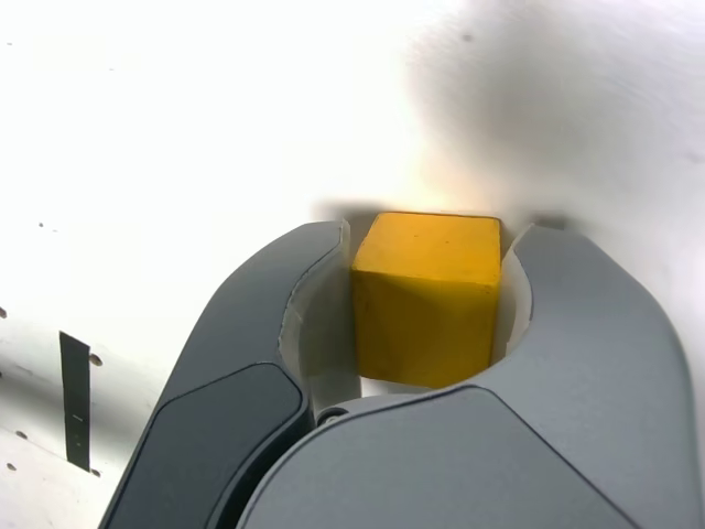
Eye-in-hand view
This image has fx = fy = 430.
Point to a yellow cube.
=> 426,313
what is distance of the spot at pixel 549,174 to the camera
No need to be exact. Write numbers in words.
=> Five inches
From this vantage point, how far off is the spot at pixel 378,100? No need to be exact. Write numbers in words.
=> Five inches
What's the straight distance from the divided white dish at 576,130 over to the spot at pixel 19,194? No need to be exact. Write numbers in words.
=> Not in this picture
